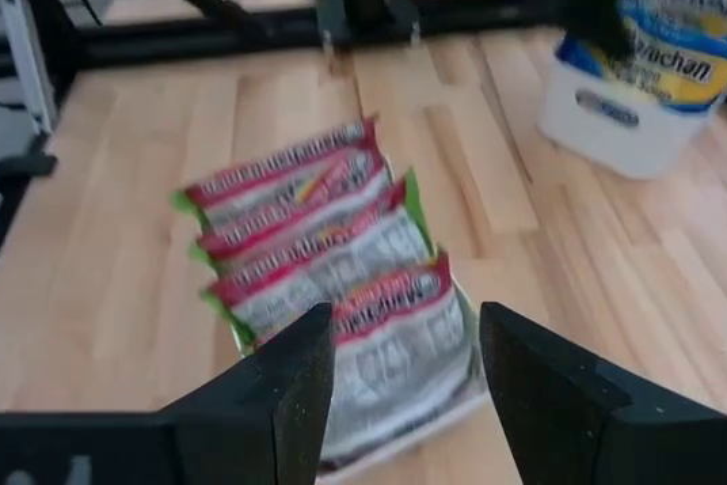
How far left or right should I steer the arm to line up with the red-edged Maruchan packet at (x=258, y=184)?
left: 7.9 centimetres

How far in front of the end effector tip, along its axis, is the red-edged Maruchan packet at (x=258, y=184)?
around 16.9 centimetres

